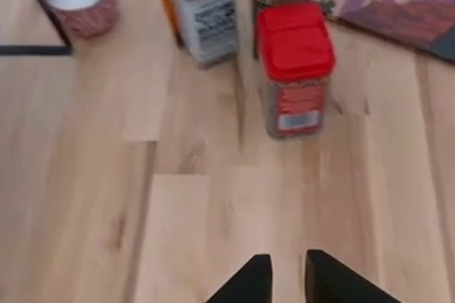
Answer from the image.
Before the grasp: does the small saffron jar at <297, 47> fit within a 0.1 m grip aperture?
yep
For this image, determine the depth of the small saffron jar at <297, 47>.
Approximately 28.6 cm.
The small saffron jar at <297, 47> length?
Estimated 9.8 cm.
